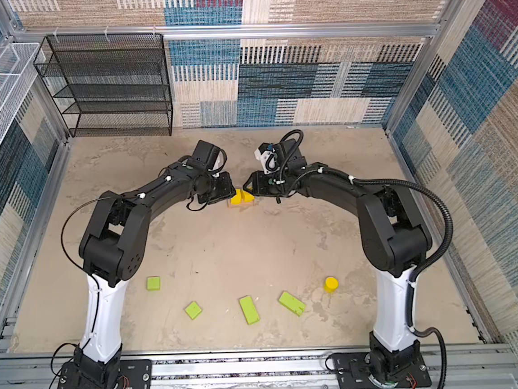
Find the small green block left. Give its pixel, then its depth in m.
(153, 283), 0.873 m
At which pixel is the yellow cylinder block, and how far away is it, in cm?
(331, 283), 85.7 cm
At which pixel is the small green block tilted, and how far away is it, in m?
(192, 310), 0.834 m
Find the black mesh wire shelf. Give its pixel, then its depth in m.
(101, 84), 1.122 m
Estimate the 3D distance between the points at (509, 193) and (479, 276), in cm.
23.9
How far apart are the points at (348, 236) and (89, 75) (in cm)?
92.3
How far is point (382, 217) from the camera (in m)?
0.556
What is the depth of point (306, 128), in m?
1.255
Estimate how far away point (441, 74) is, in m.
0.986
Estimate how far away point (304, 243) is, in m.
0.953
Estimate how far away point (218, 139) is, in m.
1.200
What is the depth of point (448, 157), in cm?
97.4
